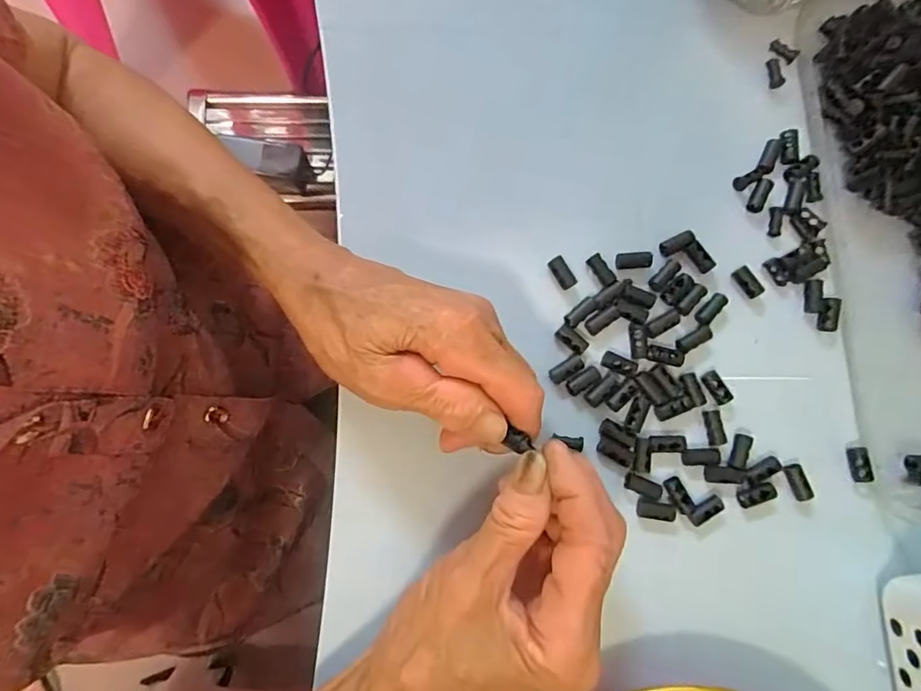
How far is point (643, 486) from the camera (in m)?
0.264
